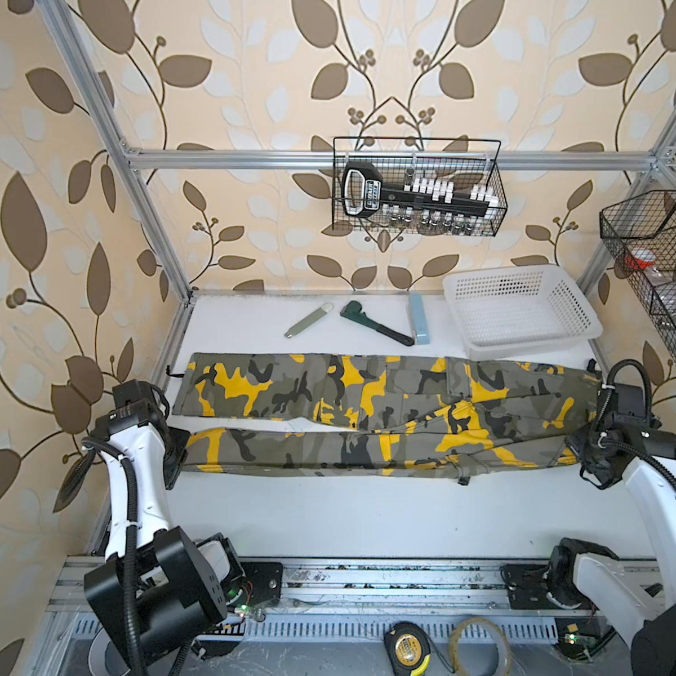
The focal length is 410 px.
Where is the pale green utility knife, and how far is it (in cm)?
(307, 320), 116.4 cm
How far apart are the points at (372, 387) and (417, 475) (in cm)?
27.8
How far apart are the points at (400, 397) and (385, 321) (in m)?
0.244
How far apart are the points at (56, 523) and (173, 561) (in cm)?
53.4
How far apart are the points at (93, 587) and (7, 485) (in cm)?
41.5
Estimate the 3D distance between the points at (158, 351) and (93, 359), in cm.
29.1
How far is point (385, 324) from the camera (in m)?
1.149
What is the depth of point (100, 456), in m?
0.515
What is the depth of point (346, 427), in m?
0.964
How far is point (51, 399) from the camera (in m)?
0.741
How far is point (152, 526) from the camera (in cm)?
42.5
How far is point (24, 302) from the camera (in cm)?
68.6
